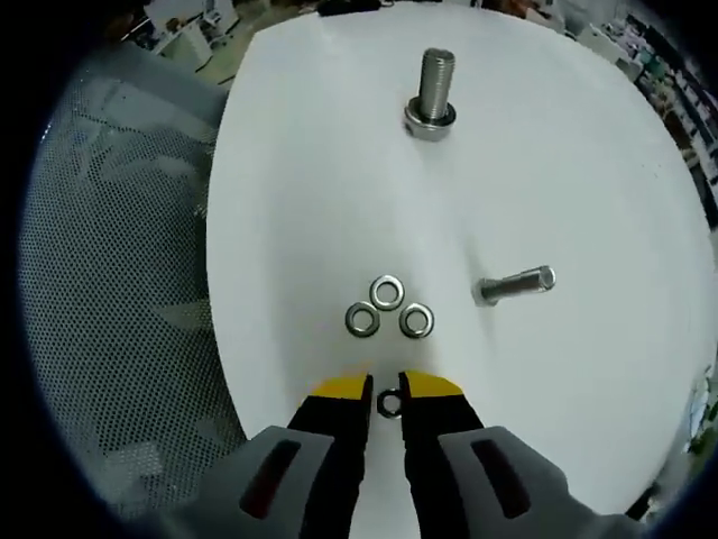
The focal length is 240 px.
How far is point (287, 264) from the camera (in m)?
0.14
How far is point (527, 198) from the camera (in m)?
0.14
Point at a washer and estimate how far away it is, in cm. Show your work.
Pixel: (387, 280)
Opposite edges: (369, 293), (404, 293)
Apparent span = 404 - 369 = 35 px
True span: about 1.9 cm
Distance = focal length * true span / apparent span = 240 * 1.9 / 35 = 13.0 cm
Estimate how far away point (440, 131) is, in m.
0.14
